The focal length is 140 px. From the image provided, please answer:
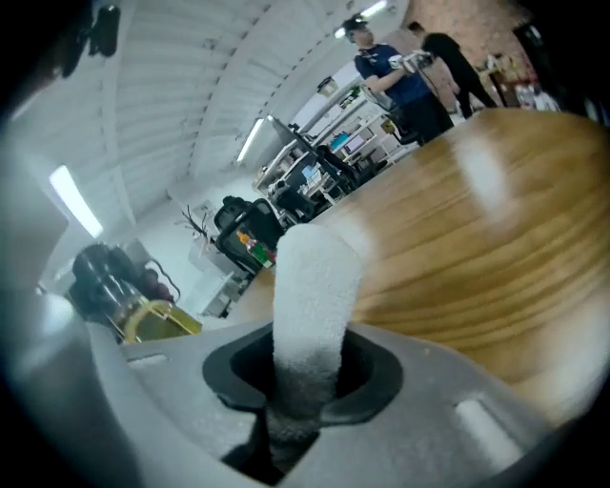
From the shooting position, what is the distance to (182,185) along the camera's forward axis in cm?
232.3

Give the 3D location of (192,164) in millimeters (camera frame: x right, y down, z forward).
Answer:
(-2276, -1584, 2171)

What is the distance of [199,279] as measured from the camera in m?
1.432

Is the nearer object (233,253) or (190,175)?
(233,253)

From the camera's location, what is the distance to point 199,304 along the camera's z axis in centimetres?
160.7

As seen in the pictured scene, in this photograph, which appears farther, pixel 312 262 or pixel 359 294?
pixel 359 294

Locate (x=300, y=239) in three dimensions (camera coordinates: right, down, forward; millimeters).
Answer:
(-4, -3, 79)

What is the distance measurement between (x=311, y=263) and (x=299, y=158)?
11.605 feet

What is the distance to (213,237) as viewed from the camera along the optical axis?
4.949 feet

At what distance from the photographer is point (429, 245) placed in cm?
12.5

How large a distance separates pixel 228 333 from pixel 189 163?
3512mm

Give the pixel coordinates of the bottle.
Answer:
(157, 320)

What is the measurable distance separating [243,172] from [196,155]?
1.665 m

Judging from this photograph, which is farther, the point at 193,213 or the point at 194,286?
the point at 193,213

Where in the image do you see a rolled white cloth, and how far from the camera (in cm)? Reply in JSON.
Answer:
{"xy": [310, 295], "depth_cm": 7.4}

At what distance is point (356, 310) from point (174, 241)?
9.997ft

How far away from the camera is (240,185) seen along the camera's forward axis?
3.405 meters

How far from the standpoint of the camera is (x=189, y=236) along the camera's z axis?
2.216m

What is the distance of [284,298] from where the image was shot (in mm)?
78
